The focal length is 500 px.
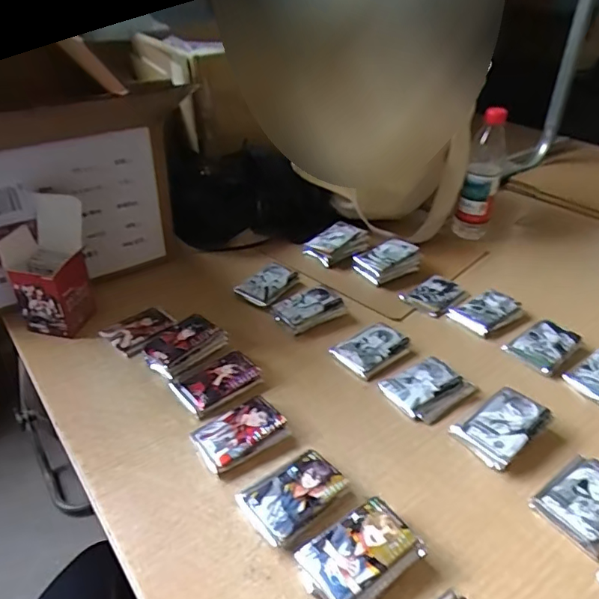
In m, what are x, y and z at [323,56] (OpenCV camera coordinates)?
(0.035, -0.356, 0.739)

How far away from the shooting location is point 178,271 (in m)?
0.72

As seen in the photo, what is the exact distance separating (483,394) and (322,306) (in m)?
0.22

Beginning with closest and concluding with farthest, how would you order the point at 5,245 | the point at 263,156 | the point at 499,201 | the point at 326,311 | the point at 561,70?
the point at 5,245
the point at 326,311
the point at 263,156
the point at 499,201
the point at 561,70

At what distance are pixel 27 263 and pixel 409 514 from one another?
48.9 centimetres

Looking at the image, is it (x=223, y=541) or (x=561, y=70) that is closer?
(x=223, y=541)

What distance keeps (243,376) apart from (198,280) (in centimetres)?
22.9

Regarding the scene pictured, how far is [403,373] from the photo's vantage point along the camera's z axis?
0.59 m

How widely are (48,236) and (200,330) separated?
21.1cm

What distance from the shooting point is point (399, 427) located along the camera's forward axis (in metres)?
0.54

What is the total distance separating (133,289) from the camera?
2.281 feet

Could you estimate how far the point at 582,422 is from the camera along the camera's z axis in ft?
1.84

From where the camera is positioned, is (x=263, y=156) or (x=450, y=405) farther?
(x=263, y=156)

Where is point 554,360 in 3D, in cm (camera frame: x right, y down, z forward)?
(31.3, 7.5, 62.0)

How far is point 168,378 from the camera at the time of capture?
56.3 cm

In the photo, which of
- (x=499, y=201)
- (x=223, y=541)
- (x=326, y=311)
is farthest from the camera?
(x=499, y=201)

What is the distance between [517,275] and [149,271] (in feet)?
1.85

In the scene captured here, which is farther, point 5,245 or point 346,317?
point 346,317

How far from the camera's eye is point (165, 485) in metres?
0.48

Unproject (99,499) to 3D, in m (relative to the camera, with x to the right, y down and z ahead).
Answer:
(-0.183, 0.183, 0.462)

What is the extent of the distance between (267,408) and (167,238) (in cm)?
29.0

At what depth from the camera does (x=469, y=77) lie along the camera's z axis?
37.93 inches

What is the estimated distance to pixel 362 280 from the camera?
0.75 meters
